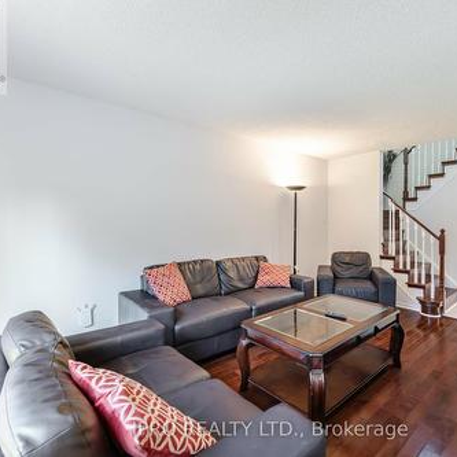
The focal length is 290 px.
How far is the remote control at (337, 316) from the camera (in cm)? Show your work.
Edges: (325, 313), (347, 318)
Physical size across the line of sight ~ 19.1 cm
Apparent size = sqrt((347 - 325)**2 + (318 - 313)**2) = 23 px
Distance from the camera = focal length * physical size / apparent size = 290 * 19.1 / 23 = 240.8 cm
